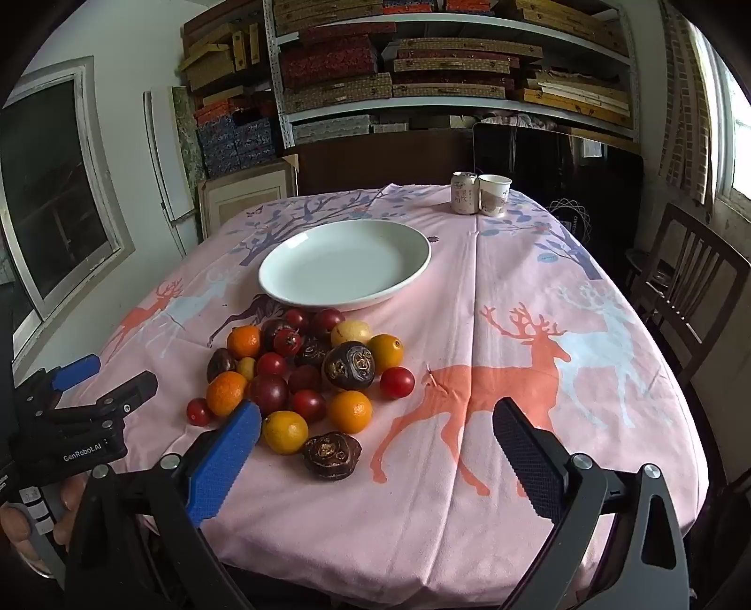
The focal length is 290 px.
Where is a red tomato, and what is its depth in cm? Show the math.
Position in the image: (397, 382)
Opposite edges: (380, 384), (414, 380)
Apparent span = √((414 − 380)² + (384 − 380)²) = 34 px
Actual span ≈ 3.1 cm
Depth = focal length × actual span / apparent span = 290 × 3.1 / 34 = 26.4 cm
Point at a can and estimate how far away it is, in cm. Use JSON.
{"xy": [465, 195], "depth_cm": 56.5}
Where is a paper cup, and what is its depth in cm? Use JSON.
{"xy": [494, 187], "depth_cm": 52.3}
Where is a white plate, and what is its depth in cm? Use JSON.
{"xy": [345, 265], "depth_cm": 44.6}
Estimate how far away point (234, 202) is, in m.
1.357
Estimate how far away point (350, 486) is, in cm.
18.7
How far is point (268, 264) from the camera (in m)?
0.429
